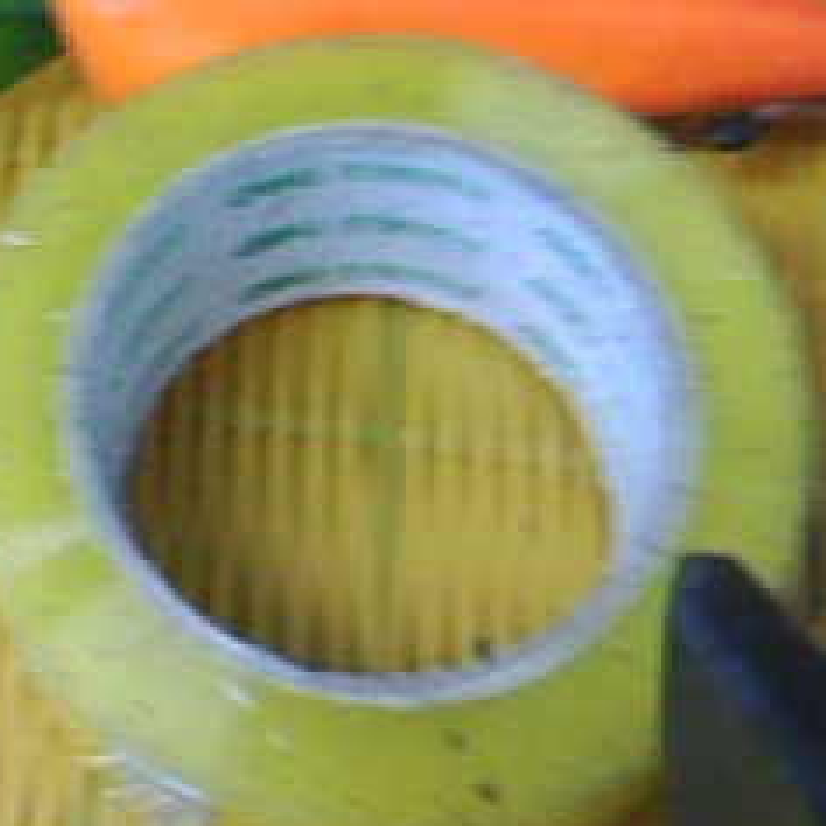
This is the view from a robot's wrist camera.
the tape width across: 0.112m
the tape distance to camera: 0.250m
